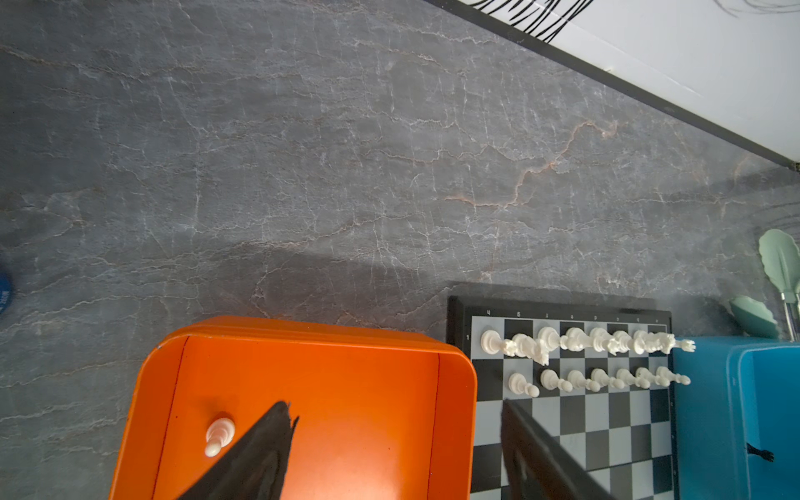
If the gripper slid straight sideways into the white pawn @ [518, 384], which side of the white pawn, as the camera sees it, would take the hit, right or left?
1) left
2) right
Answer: 1) left
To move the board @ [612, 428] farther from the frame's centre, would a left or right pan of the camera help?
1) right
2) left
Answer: 2) left
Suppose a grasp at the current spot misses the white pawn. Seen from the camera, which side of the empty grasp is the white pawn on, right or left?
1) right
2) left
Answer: 1) right
